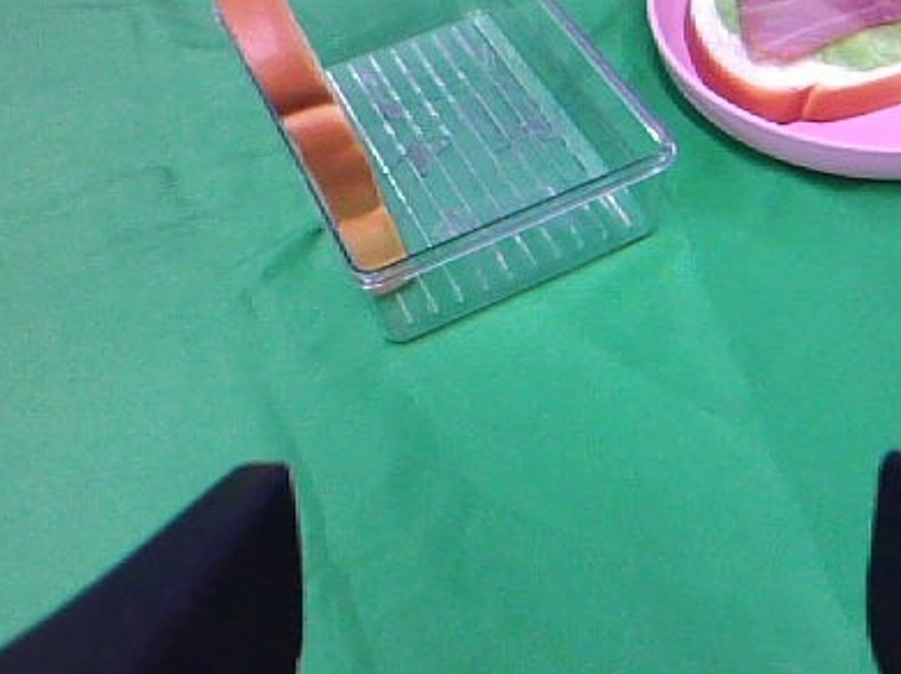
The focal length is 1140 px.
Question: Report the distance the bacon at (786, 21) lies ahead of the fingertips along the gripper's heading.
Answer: 40.0cm in the pointing direction.

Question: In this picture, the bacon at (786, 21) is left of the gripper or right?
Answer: Right, I think.

